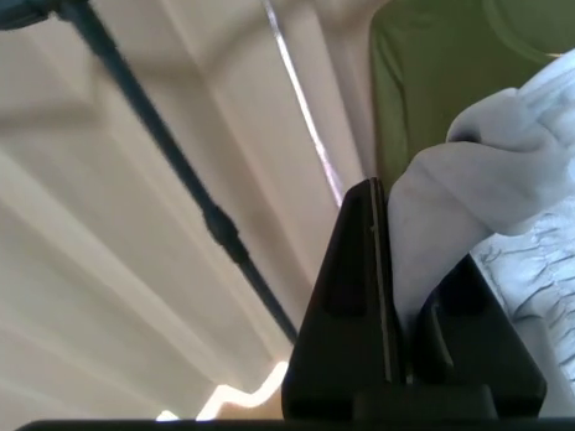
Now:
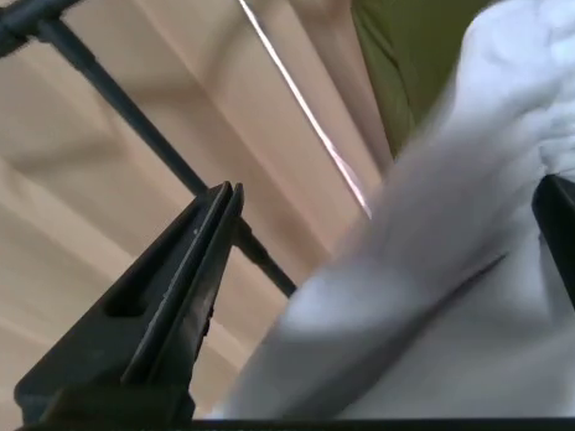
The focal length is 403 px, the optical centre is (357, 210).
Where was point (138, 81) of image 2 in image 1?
[134, 54]
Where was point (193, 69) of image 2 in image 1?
[195, 53]
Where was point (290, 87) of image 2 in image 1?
[293, 89]
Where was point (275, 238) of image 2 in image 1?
[246, 231]
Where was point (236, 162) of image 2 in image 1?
[220, 149]
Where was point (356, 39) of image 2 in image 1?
[366, 53]
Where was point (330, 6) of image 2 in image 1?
[348, 18]
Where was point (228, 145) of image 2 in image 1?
[217, 134]
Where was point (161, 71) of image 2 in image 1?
[162, 48]
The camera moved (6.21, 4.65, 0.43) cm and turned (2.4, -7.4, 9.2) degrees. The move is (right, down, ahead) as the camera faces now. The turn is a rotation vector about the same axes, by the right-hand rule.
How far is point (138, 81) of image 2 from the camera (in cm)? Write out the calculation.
In image 1: (134, 54)
Lens distortion: small
Corrected for the turn = (134, 54) rotated by (-2.4, 7.4, -9.2) degrees = (181, 113)
Disparity in x = 181 - 138 = 43 px
Pixels from centre = 181 - 357 = -176 px
Depth = (focal length * move right - pixels from centre * move ahead) / disparity = (403 * 6.21 - (-176) * 0.43) / 43 = (2502.63 - (-75.68)) / 43 = 2578.31 / 43 = 60.0 cm
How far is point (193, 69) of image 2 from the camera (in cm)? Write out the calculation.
In image 1: (195, 53)
Lens distortion: small
Corrected for the turn = (195, 53) rotated by (-2.4, 7.4, -9.2) degrees = (234, 101)
Disparity in x = 234 - 193 = 41 px
Pixels from centre = 234 - 357 = -123 px
Depth = (focal length * move right - pixels from centre * move ahead) / disparity = (403 * 6.21 - (-123) * 0.43) / 41 = (2502.63 - (-52.89)) / 41 = 2555.52 / 41 = 62.3 cm
